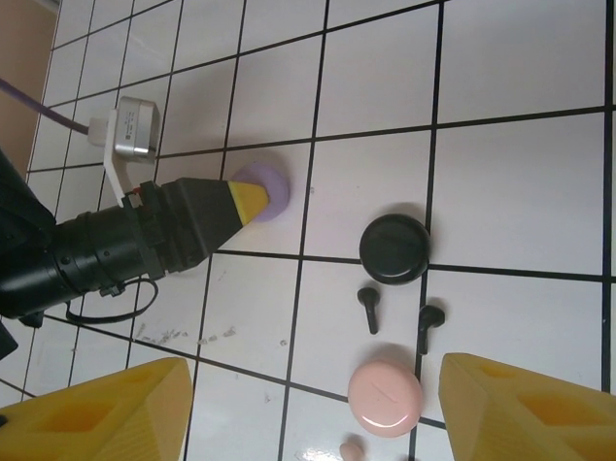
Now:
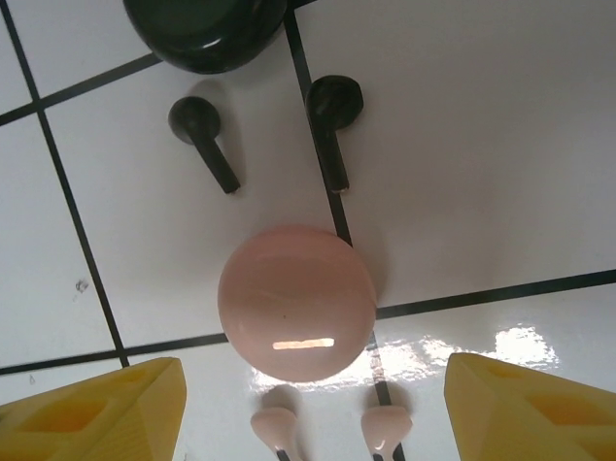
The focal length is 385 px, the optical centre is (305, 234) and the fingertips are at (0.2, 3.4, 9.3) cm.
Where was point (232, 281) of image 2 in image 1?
[359, 375]
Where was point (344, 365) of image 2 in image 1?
[397, 435]
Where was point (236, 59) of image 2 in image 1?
[396, 283]
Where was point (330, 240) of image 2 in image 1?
[410, 375]
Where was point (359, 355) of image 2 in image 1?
[406, 433]
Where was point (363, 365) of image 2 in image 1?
[406, 440]
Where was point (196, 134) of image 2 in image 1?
[367, 304]
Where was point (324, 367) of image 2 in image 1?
[388, 432]
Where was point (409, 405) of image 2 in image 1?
out of view
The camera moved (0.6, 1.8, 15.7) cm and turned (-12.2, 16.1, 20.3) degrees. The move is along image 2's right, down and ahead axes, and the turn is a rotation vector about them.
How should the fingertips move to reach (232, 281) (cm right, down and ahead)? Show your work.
Match in image 1: (359, 375)
Lens distortion: small
Corrected for the turn = (359, 375) rotated by (12.2, -16.1, -20.3) degrees = (281, 280)
Shift in x = 281 - 232 = 49 px
Pixels from centre = 281 - 305 = -24 px
Depth = (focal length × move right - pixels from centre × move ahead) / shift = (385 × 0.6 - (-24) × 15.7) / 49 = (231 - (-376.8)) / 49 = 607.8 / 49 = 12.4 cm
Right of the camera = (x - centre x) × depth / focal length = (232 - 305) × 12.4 / 385 = -2.4 cm
Down from the camera = (y - centre y) × depth / focal length = (281 - 234) × 12.4 / 385 = 1.5 cm
Offset = (right, down, depth) - fingertips = (-2.4, 1.5, 12.4) - (0.2, 3.4, 9.3) = (-2.6, -1.9, 3.1) cm
Would the fingertips close on that exact spot? no
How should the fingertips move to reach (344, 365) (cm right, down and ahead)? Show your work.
Match in image 1: (397, 435)
Lens distortion: small
Corrected for the turn = (397, 435) rotated by (12.2, -16.1, -20.3) degrees = (329, 314)
Shift in y = 314 - 365 = -51 px
Pixels from centre = 314 - 234 = 80 px
Depth = (focal length × move down - pixels from centre × move ahead) / shift = (385 × 1.8 - 80 × 15.7) / (-51) = (693 - 1256) / (-51) = -563 / (-51) = 11.0 cm
Right of the camera = (x - centre x) × depth / focal length = (344 - 305) × 11.0 / 385 = 1.1 cm
Down from the camera = (y - centre y) × depth / focal length = (365 - 234) × 11.0 / 385 = 3.7 cm
Offset = (right, down, depth) - fingertips = (1.1, 3.7, 11.0) - (0.2, 3.4, 9.3) = (0.9, 0.3, 1.7) cm
Would the fingertips close on that exact spot? maybe
